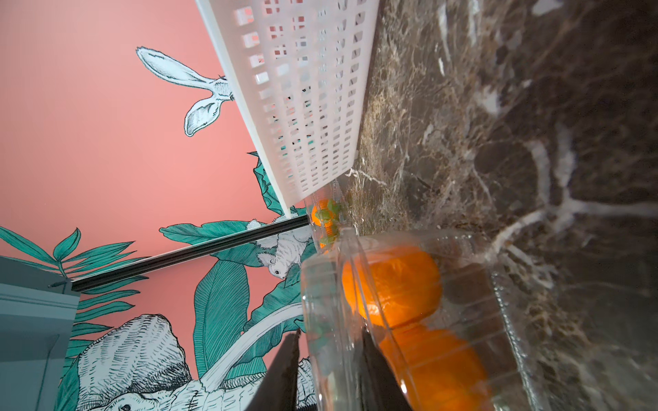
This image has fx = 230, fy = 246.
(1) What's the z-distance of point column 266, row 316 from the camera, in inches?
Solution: 30.3 inches.
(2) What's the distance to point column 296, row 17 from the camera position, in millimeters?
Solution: 124 millimeters.
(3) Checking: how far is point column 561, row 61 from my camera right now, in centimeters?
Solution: 7.2 centimeters.
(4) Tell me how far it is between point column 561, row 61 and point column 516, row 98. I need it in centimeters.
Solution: 1.6 centimeters.
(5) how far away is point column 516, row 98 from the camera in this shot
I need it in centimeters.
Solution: 8.7 centimeters.
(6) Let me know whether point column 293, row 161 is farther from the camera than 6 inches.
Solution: Yep.
